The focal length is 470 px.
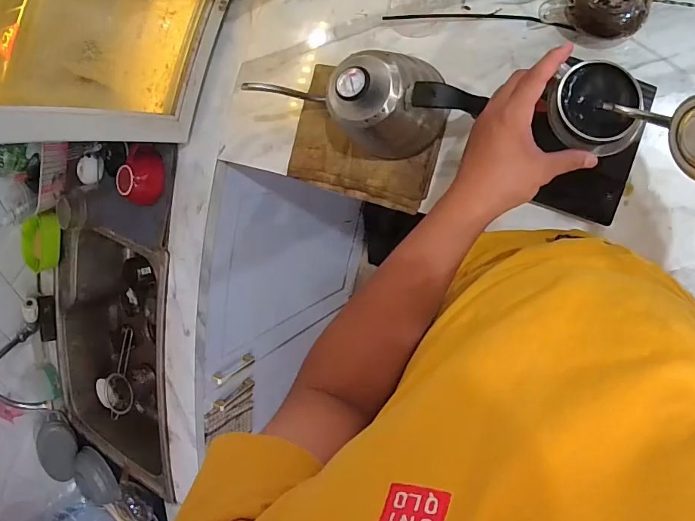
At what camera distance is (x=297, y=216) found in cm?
106.9

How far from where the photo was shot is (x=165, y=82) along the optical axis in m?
0.616

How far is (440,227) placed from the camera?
1.282 feet

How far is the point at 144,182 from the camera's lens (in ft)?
2.396

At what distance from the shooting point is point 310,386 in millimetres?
400

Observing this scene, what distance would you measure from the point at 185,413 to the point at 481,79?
2.483 ft

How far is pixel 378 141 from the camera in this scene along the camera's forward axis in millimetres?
538

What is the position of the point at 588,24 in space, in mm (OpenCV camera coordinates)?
(250, -281, 430)

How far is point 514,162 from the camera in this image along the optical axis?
37.3cm

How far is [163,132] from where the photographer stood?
2.159 ft

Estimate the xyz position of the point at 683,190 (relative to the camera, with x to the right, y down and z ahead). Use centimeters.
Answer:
(39.4, -9.5, 44.8)

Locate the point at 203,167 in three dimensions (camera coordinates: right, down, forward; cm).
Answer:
(-24.1, -14.7, 71.9)

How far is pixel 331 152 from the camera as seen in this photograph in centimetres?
61.9

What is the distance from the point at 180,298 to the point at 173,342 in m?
0.092

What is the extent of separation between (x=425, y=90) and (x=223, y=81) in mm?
392
